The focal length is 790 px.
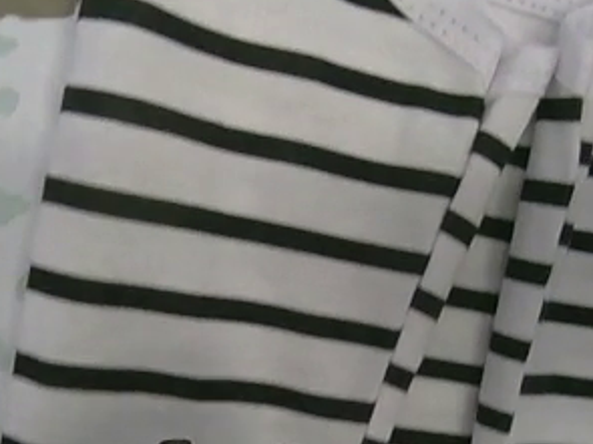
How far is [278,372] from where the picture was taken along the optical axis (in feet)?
0.602

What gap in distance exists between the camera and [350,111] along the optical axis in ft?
0.608

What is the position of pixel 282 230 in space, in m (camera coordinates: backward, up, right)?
(-0.182, -0.002, -0.003)

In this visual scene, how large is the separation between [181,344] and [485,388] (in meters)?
0.076

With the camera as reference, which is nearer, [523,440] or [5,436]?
[5,436]

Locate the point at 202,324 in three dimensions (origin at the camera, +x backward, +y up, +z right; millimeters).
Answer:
(-178, -24, -22)

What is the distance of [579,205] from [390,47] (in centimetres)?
6.3

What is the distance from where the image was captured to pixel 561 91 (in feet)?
0.628

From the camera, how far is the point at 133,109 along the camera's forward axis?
173 mm

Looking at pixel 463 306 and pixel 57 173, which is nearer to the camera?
pixel 57 173

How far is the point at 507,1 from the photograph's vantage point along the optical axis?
0.638 ft

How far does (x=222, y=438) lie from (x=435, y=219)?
73 millimetres

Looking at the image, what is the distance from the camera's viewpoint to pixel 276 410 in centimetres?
18.4

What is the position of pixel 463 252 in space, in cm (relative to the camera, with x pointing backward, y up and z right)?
(-19.3, -0.8, 4.0)

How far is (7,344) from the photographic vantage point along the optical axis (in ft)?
0.549

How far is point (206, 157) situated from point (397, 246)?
5.0 centimetres

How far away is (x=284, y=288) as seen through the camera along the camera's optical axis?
0.600ft

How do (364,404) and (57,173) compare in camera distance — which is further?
(364,404)

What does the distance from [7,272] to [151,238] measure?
0.032m

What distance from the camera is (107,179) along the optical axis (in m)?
0.172

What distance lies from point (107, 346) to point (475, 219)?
0.092 metres
